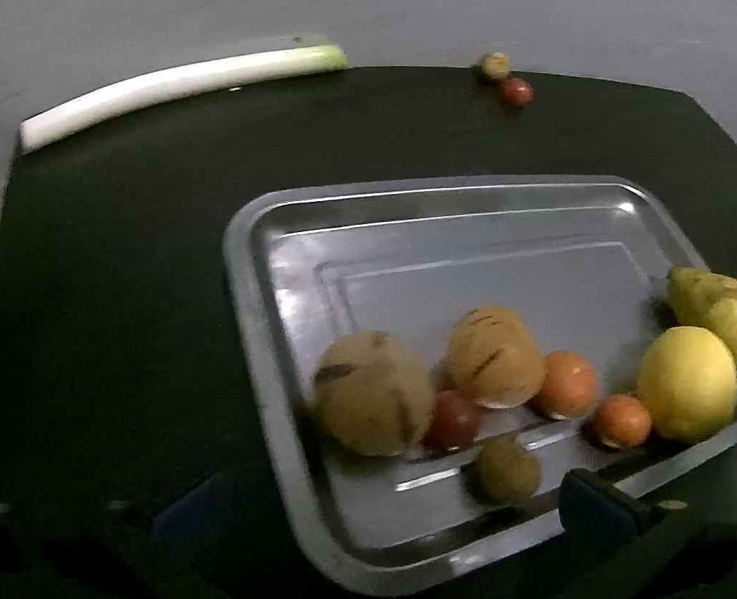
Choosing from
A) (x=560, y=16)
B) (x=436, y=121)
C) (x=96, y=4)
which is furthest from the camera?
(x=560, y=16)

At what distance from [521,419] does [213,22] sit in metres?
0.32

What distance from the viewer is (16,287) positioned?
238mm

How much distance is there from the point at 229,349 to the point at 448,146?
21.0 cm

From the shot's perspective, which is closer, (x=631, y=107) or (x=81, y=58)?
(x=81, y=58)

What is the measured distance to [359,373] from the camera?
0.20 metres

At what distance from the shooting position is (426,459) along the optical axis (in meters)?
0.22

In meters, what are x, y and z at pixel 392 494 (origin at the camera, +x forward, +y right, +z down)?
(0.213, 0.009, 0.081)

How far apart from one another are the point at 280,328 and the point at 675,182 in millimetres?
361

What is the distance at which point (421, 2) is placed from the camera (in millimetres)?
367

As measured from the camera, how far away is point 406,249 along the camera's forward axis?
0.29 m

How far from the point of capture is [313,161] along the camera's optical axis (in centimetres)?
32.4

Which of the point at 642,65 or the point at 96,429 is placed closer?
the point at 96,429

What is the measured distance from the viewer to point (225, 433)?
218 mm

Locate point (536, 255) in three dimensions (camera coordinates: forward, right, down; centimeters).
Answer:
(30.9, 10.0, -2.7)

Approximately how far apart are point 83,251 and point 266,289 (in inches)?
4.15

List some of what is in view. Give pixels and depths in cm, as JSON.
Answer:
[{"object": "yellow-green pear", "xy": [720, 312], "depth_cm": 25.6}, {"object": "long white leek", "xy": [180, 89], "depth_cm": 33.3}, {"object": "small dark red fruit", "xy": [453, 419], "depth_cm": 21.6}, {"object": "metal tray", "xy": [274, 248], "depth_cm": 27.5}, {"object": "dark counter", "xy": [115, 293], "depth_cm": 24.7}, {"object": "large yellow round fruit", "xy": [687, 383], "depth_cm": 22.0}]

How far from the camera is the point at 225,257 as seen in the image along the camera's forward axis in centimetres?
25.2
